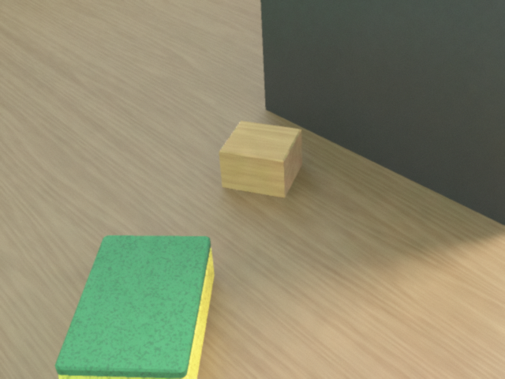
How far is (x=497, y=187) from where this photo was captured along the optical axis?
0.397m

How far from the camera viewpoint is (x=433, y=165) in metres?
0.426

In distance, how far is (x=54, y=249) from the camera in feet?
1.343

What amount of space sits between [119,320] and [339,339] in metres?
0.109

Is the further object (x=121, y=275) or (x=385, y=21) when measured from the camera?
(x=385, y=21)

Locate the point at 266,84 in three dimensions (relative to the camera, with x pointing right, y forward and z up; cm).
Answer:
(1.0, 51.6, 8.0)

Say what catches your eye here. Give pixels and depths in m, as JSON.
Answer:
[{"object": "block", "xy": [261, 159], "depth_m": 0.425}]

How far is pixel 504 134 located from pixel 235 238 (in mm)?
164

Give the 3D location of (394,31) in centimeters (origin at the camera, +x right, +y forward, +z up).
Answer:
(8.4, 40.3, 9.3)

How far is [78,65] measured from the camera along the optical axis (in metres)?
0.611

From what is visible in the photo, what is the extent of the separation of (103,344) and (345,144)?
23.8cm

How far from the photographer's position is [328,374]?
325mm

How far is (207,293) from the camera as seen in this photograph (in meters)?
0.356

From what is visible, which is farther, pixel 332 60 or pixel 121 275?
pixel 332 60

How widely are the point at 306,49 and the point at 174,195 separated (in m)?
0.134

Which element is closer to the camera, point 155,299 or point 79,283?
point 155,299

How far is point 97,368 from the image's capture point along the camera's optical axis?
11.79 inches

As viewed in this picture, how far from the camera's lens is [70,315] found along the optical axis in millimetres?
365
